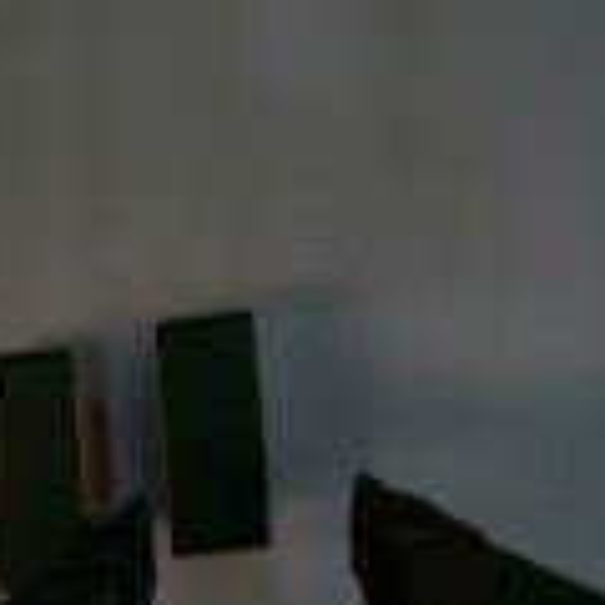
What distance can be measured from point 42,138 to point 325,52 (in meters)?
0.07

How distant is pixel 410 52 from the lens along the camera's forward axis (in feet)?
0.64

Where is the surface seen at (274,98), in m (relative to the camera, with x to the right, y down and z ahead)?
(-0.007, -0.036, 0.192)

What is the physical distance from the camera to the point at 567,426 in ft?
0.65

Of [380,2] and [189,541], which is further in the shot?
[380,2]

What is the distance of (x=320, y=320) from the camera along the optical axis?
194 millimetres

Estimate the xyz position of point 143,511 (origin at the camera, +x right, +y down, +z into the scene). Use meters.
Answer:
(-0.028, 0.028, 0.136)

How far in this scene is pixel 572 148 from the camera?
0.20 m

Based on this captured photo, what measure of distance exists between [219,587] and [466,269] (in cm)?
8.4

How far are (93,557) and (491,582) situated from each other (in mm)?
56

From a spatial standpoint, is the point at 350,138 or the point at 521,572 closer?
the point at 521,572

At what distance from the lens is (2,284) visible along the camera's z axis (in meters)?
0.19

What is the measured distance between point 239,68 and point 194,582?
0.09m

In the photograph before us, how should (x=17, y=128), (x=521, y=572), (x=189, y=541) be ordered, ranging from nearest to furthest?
(x=521, y=572), (x=189, y=541), (x=17, y=128)

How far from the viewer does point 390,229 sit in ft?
0.64

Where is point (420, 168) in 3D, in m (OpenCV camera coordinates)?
(0.028, -0.023, 0.195)

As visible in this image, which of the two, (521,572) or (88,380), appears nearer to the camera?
(521,572)

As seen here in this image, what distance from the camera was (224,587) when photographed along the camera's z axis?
192 millimetres

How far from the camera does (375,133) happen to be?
0.637ft

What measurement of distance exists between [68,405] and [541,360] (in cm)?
11.3

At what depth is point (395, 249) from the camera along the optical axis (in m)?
0.20

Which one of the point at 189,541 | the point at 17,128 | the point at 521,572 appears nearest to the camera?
the point at 521,572
